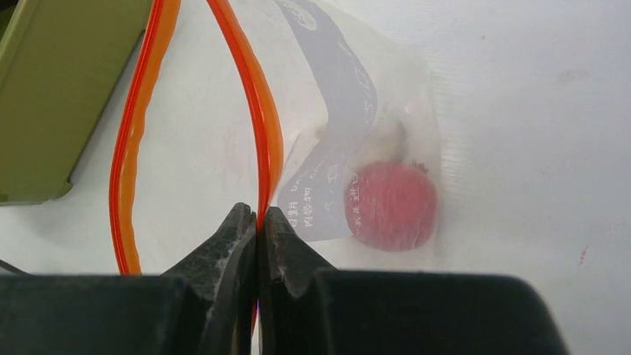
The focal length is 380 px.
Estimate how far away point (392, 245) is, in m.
0.332
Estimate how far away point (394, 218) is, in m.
0.326
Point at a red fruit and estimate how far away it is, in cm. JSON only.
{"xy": [389, 191], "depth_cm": 32.6}
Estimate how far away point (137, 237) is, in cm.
46.8
